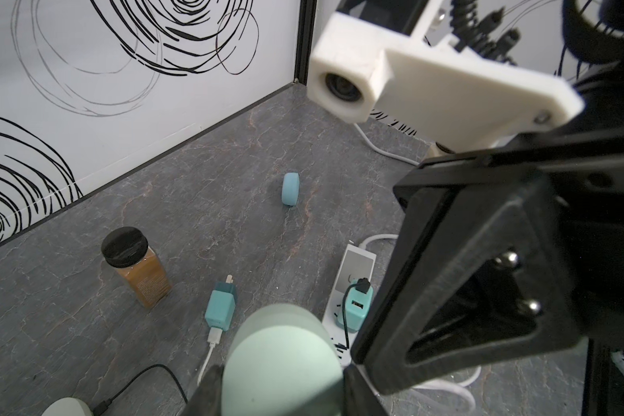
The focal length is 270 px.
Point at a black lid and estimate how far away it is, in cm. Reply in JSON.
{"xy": [123, 245], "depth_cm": 28.5}
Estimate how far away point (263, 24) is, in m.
0.61
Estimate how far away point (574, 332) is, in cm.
10.3
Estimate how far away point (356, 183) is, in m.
0.52
